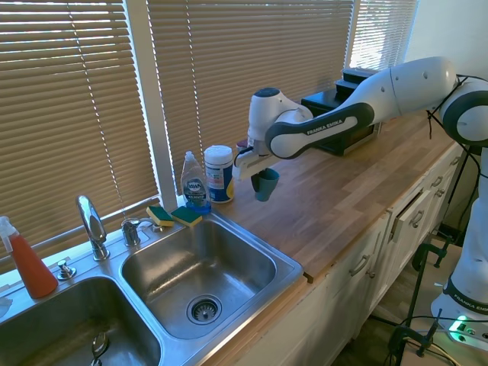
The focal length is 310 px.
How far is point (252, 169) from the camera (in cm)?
92.3
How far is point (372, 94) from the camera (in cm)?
66.4
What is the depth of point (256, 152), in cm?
89.1
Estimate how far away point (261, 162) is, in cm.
93.4
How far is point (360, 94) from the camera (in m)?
0.677
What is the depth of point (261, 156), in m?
0.909
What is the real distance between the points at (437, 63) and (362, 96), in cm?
14.9
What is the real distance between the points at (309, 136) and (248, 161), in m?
0.224
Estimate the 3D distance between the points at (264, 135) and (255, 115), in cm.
6.2
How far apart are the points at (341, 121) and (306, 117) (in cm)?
13.1
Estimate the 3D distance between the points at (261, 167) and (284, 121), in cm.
22.4
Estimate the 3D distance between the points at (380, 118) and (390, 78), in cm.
8.6
